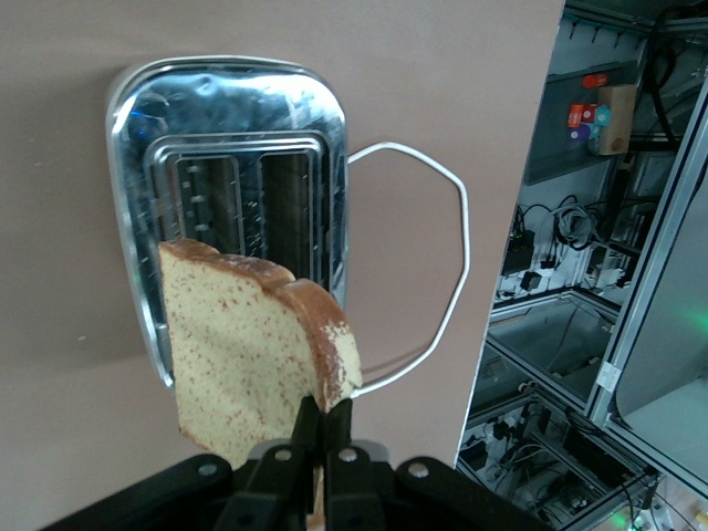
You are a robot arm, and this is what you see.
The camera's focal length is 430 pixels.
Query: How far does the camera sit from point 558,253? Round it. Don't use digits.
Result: one hundred eighty-six centimetres
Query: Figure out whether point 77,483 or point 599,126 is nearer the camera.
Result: point 77,483
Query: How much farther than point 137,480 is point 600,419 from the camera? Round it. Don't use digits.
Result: seventy-one centimetres
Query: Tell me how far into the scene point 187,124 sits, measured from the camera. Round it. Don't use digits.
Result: twenty-five centimetres
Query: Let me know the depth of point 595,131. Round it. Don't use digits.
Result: one hundred fifty-seven centimetres
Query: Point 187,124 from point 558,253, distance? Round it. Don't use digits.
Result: one hundred eighty-eight centimetres
